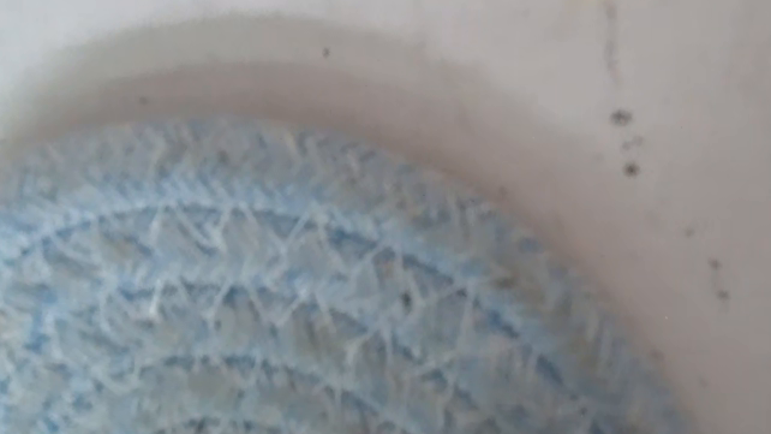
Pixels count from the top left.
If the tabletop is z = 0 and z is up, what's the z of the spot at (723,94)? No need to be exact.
0 cm
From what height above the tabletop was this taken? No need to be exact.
8 cm
